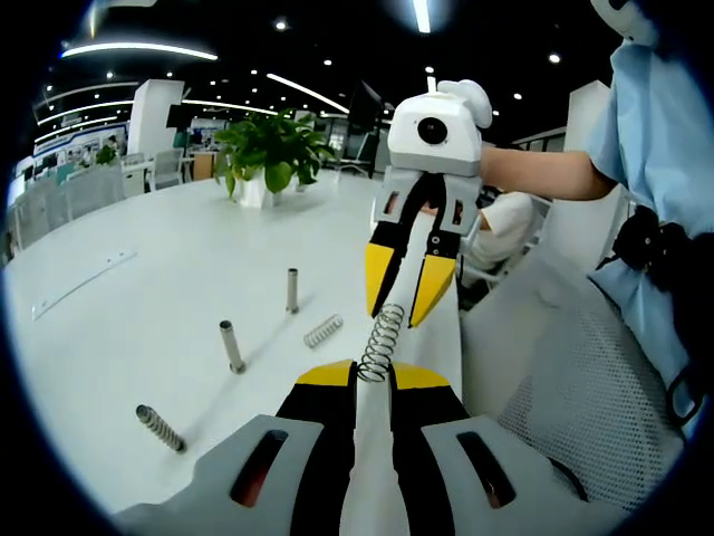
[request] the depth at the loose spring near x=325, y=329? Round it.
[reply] Approximately 25 cm.
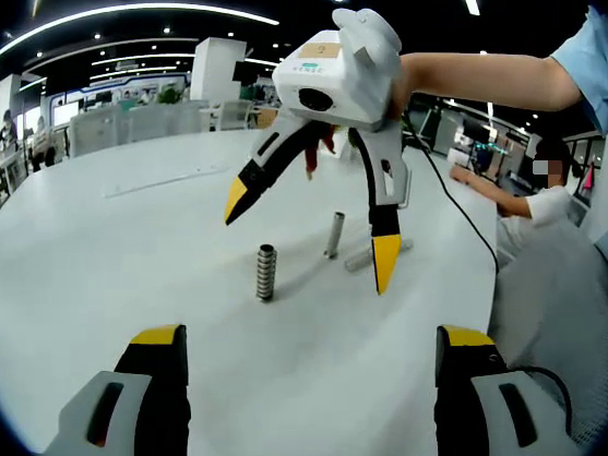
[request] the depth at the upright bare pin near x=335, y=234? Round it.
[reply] Approximately 26 cm.
